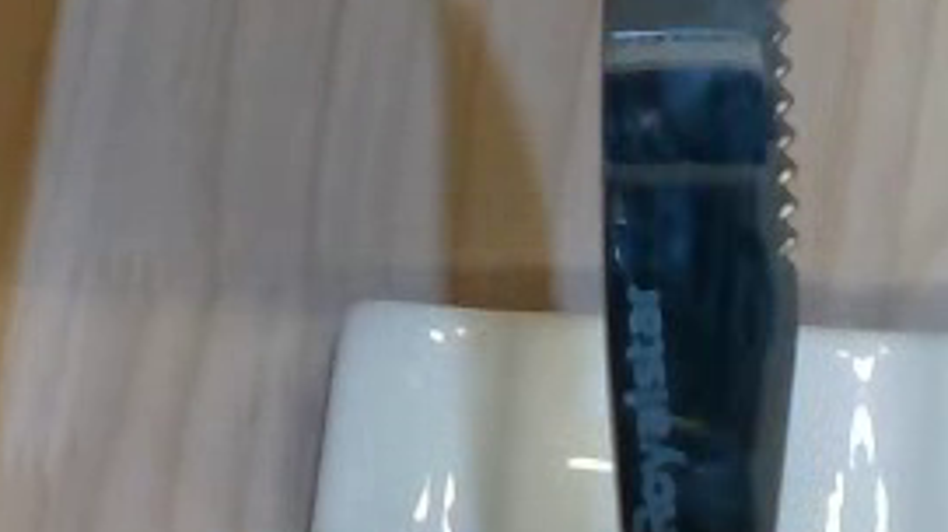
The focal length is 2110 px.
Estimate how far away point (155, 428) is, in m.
0.338
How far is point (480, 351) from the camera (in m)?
0.312
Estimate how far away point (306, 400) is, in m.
0.334
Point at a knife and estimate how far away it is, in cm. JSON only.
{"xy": [704, 295], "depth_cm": 17.1}
